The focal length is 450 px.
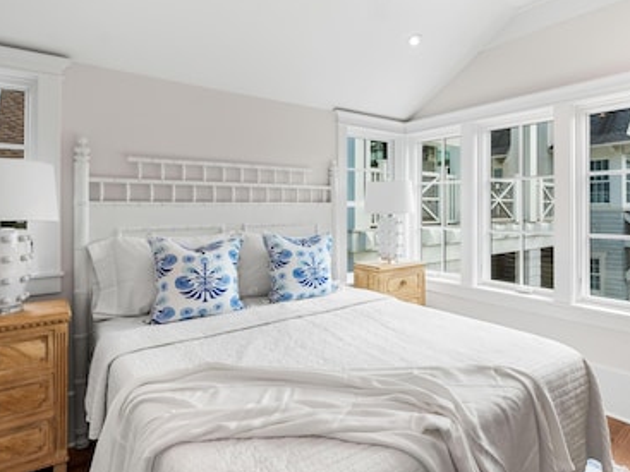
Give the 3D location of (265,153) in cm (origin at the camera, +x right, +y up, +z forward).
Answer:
(-35, 65, 357)

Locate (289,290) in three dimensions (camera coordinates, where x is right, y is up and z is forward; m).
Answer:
(-0.13, -0.34, 2.93)

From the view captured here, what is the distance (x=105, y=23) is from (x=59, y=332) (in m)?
1.68

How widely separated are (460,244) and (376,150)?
4.22 ft

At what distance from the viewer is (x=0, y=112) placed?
288 centimetres

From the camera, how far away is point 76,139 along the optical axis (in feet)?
9.63

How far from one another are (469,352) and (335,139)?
249 centimetres

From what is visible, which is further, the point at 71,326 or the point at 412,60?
the point at 412,60

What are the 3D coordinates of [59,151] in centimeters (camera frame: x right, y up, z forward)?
(-143, 50, 287)

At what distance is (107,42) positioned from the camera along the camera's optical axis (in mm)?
2819

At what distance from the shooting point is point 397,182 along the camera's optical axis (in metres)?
3.62

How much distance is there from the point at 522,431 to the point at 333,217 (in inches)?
103

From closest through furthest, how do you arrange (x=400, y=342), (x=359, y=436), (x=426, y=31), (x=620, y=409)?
(x=359, y=436), (x=400, y=342), (x=620, y=409), (x=426, y=31)

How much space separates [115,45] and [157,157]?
0.71 m

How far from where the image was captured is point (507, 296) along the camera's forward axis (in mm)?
3306

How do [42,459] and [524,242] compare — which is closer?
[42,459]

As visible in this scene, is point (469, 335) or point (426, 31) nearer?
point (469, 335)

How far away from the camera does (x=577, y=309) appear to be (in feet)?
9.18

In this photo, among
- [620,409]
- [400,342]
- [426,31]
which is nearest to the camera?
[400,342]

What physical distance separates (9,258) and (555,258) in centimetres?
313

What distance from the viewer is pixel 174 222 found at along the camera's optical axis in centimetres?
321

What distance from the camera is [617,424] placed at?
2.52 m

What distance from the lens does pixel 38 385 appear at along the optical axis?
233 cm
